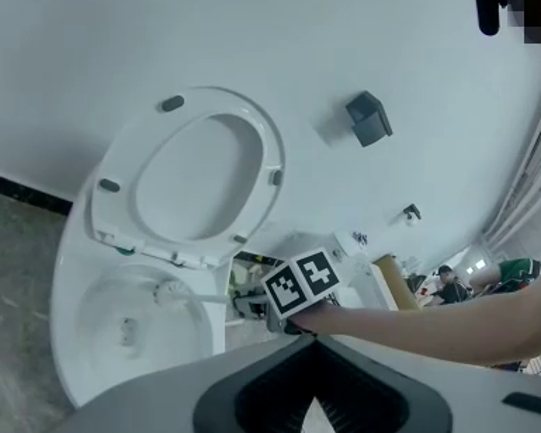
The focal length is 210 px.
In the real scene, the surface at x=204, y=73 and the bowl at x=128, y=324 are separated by 78.9 cm, point to point.
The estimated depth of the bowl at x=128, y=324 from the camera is 59.0 cm.
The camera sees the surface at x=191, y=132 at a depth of 39.9 cm.
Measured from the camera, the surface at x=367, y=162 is 100.5 cm away.
